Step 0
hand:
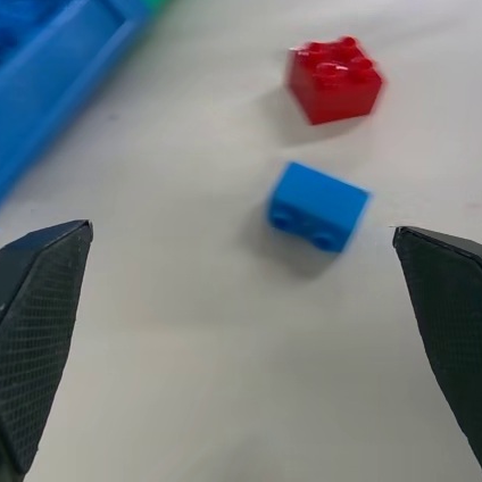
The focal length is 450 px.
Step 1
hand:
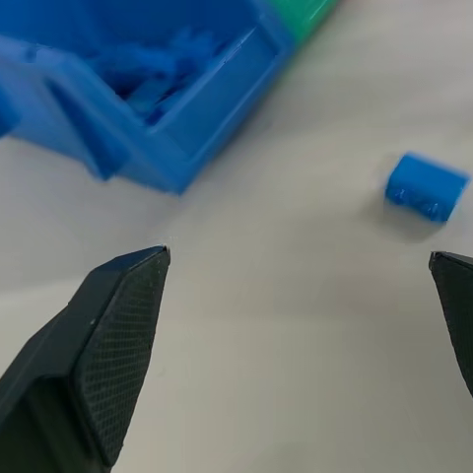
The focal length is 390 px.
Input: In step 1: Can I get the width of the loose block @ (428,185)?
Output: about 32 mm
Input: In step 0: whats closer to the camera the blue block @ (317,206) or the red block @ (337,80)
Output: the blue block
